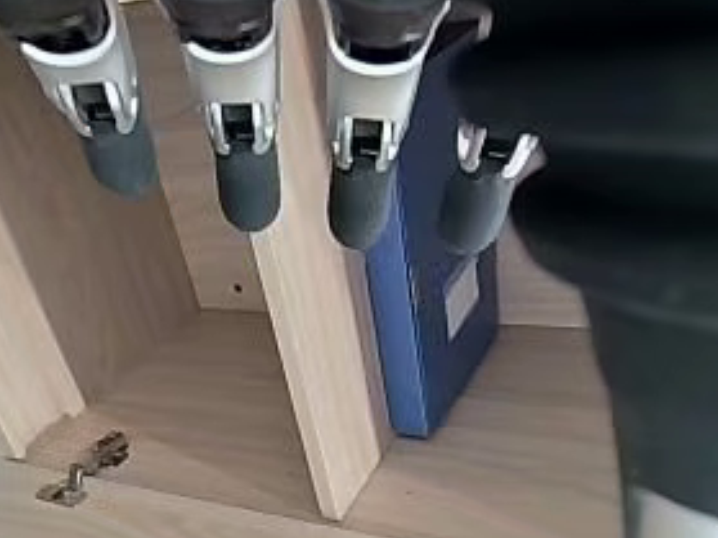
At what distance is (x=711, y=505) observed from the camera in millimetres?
70

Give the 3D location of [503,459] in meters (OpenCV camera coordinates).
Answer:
(0.124, 0.161, 0.673)

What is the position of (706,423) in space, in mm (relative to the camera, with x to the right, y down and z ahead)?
(28, 13, 66)

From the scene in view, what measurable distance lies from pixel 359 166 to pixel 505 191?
31 mm

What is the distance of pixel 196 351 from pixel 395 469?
0.31m

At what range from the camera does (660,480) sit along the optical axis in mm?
72

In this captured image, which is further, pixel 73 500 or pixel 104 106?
pixel 73 500

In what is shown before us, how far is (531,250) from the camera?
7.4 centimetres

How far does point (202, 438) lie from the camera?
29.73 inches

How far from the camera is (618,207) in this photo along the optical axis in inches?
2.59

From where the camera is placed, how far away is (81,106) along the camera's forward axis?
0.509 ft

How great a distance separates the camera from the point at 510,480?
0.65m

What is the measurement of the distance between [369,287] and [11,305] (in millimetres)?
370

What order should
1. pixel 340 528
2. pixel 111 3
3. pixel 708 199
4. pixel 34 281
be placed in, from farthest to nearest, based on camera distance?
pixel 34 281 > pixel 340 528 > pixel 111 3 > pixel 708 199

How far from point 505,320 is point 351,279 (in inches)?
11.11

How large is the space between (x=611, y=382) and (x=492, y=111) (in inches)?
1.01

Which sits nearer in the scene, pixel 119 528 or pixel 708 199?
pixel 708 199

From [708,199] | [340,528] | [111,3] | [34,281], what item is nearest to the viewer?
[708,199]

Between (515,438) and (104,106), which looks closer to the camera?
(104,106)

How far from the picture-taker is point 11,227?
2.567 ft

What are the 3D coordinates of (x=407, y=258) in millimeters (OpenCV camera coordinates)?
(39, -6, 648)

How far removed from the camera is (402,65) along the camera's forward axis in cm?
14.7

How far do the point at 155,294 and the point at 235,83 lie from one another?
0.81 meters
